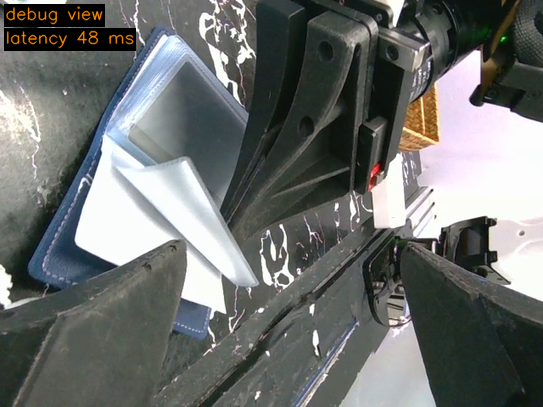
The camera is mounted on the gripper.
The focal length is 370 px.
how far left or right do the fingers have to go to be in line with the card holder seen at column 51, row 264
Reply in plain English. Lining my fingers up with the card holder seen at column 51, row 264 takes a sideways move of 10.0 cm left.
